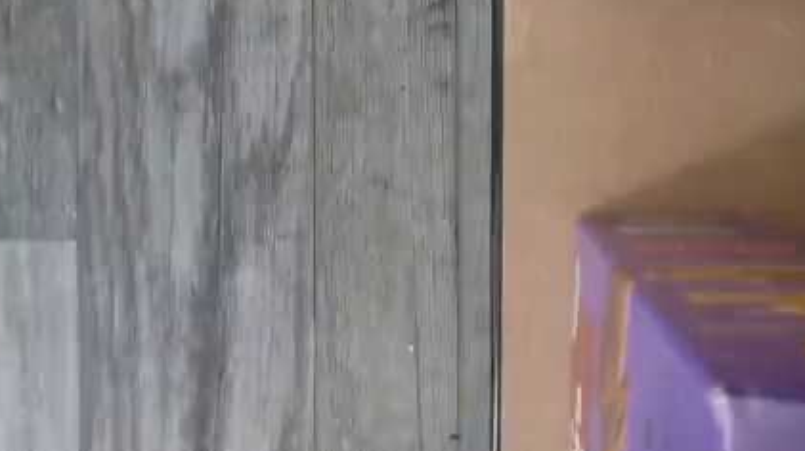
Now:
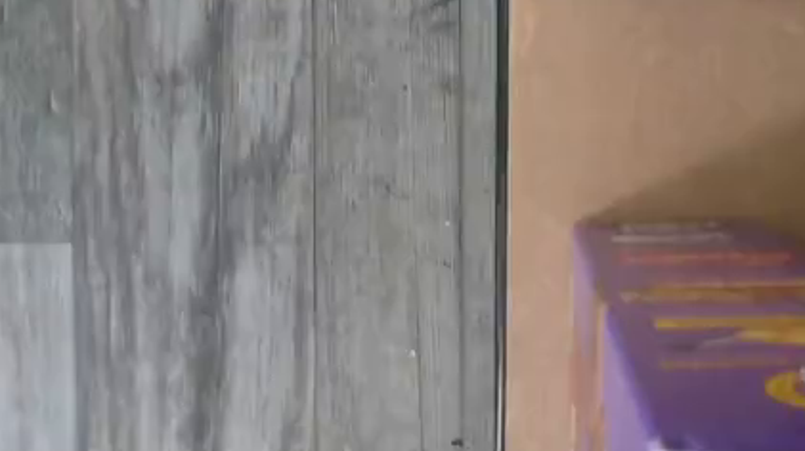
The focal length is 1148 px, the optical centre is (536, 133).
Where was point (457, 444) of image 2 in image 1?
[455, 438]
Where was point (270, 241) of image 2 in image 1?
[271, 238]
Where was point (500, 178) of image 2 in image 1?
[495, 174]
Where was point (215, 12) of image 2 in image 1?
[217, 14]
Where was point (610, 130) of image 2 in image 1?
[603, 127]
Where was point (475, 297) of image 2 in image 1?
[471, 293]
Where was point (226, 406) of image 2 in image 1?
[227, 400]
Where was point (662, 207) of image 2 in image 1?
[653, 202]
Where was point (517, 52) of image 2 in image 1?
[511, 51]
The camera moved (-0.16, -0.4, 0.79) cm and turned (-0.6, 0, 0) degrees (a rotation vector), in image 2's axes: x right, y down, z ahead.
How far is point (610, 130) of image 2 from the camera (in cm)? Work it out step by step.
Match in image 1: (603, 127)
Lens distortion: small
With the camera's turn undone = (603, 127) rotated by (0.6, 0, 0) degrees = (603, 115)
Parallax in y = 115 - 130 = -15 px
Pixels from centre = 115 - 133 = -18 px
Depth = (focal length * move down - pixels from centre * move ahead) / parallax = (1148 * (-0.4) - (-18) * 0.79) / (-15) = (-459.2 - (-14.22)) / (-15) = -444.98 / (-15) = 29.7 cm
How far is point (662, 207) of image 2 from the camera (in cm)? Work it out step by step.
Match in image 1: (653, 202)
Lens distortion: small
With the camera's turn undone = (653, 202) rotated by (0.6, 0, 0) degrees = (653, 190)
Parallax in y = 190 - 207 = -17 px
Pixels from centre = 190 - 133 = 57 px
Depth = (focal length * move down - pixels from centre * move ahead) / parallax = (1148 * (-0.4) - 57 * 0.79) / (-17) = (-459.2 - 45.03) / (-17) = -504.23 / (-17) = 29.7 cm
